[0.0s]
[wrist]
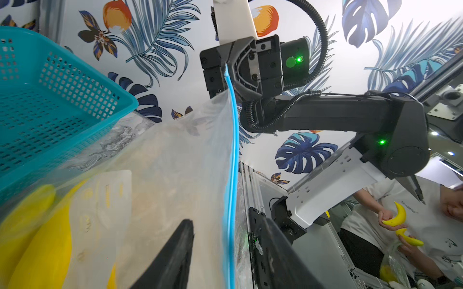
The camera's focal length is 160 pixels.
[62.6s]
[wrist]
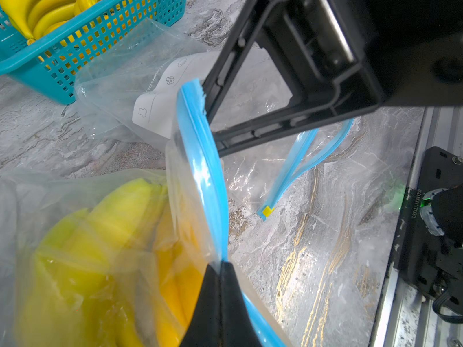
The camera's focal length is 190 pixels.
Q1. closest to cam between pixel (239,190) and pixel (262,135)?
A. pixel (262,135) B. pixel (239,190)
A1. A

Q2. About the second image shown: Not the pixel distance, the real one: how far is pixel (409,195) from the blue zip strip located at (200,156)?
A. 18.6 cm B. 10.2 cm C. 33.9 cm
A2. C

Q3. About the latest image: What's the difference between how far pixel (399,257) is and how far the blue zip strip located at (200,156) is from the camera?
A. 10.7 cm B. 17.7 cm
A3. B

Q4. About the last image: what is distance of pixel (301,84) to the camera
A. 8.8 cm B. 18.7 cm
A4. A

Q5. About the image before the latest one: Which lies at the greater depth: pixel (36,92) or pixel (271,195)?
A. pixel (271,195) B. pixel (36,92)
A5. A

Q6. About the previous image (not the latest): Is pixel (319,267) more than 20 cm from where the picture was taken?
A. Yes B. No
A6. A

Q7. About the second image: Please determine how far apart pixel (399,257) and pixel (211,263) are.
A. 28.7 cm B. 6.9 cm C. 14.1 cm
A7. A

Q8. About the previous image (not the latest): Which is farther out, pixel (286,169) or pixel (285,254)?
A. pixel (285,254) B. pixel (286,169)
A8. B

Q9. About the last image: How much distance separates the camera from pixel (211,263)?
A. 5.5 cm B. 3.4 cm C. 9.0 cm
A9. C

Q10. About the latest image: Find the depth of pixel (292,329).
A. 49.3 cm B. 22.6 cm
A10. B

